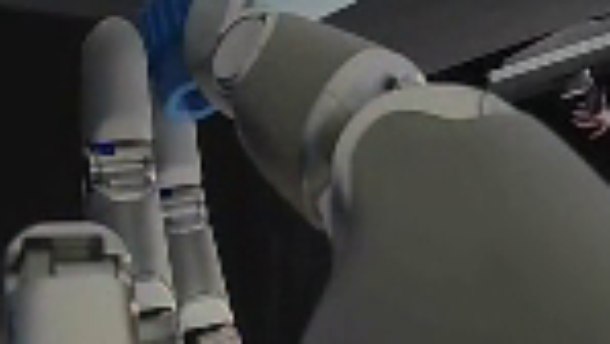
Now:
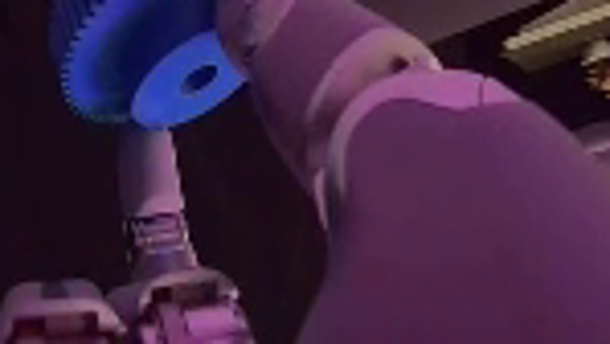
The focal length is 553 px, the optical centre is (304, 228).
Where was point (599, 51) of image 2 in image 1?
[582, 84]
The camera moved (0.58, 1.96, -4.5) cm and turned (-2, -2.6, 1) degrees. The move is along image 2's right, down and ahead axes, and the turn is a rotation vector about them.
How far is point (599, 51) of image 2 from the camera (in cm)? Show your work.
In image 1: (582, 84)
Lens distortion: too large to triangulate
Estimated depth ≈ 192.4 cm
